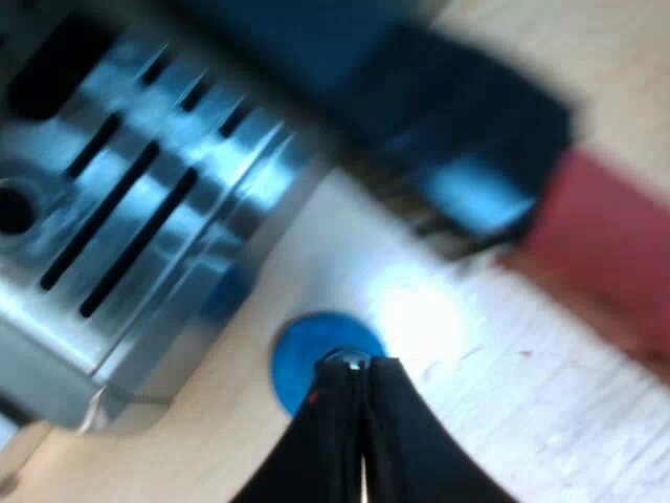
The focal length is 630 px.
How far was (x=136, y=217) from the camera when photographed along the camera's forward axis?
0.216 metres

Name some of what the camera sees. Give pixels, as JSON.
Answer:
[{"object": "round blue tamper", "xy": [314, 357]}]

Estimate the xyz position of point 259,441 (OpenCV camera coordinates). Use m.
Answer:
(-0.036, 0.074, 0.269)

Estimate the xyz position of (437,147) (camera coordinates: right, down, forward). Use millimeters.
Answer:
(12, -15, 80)

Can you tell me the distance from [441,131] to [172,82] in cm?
16.6

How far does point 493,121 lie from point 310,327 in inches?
7.46

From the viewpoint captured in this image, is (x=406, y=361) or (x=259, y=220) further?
(x=406, y=361)

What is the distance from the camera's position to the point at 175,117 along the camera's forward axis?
221mm

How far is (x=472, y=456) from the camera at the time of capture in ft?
0.914

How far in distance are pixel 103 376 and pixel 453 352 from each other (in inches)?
5.76

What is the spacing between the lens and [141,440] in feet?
0.869

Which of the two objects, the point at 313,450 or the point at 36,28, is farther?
the point at 36,28

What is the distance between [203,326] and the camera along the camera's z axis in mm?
236

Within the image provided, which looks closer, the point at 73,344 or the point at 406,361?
the point at 73,344

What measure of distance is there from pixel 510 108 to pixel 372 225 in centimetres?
20.1

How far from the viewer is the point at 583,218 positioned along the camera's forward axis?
3.35 inches

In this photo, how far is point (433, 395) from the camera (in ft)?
0.915

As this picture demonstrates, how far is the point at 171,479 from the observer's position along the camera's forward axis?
0.265 m
